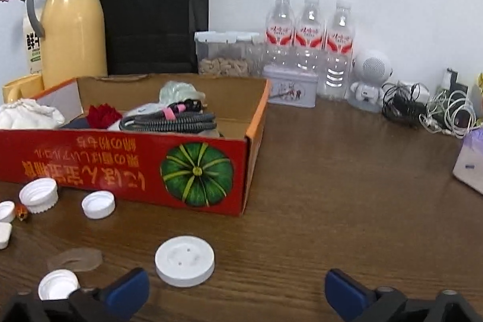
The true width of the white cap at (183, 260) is 4.0 cm.
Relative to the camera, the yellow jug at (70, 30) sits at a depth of 41.2 cm.
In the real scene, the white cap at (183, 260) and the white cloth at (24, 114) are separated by 29.3 cm, point to point.
